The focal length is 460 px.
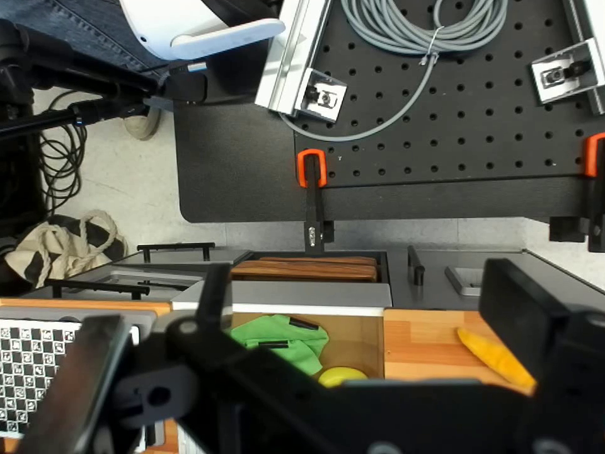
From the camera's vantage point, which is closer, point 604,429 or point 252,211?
point 604,429

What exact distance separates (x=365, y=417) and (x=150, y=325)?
0.679m

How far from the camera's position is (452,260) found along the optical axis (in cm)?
105.2

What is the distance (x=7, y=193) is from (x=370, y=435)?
4.956 feet

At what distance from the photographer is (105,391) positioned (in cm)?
8.9

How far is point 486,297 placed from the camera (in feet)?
0.534

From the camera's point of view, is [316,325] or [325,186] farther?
[316,325]

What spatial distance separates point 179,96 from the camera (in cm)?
52.4

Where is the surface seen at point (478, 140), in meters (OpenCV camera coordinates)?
(0.172, -0.085, 0.462)

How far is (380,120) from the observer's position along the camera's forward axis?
47.7 cm

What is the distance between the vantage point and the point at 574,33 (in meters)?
0.434

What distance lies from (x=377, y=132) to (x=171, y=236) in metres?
1.005

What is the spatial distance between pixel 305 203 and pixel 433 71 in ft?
0.596

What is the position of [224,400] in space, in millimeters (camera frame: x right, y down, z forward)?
(-16, 35, 93)

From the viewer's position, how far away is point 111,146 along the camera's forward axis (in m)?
1.367

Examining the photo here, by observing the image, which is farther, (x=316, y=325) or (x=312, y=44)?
(x=316, y=325)

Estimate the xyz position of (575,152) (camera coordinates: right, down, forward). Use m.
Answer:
(0.255, -0.070, 0.447)

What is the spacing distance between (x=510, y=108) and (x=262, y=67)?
253 mm

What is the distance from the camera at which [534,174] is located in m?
0.457

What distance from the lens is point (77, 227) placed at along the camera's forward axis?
1.371 meters

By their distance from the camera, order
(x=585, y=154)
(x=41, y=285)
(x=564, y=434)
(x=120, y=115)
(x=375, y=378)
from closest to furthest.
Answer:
(x=564, y=434) → (x=585, y=154) → (x=120, y=115) → (x=375, y=378) → (x=41, y=285)

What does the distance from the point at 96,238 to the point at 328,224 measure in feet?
3.381

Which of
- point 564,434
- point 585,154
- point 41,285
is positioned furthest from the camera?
point 41,285
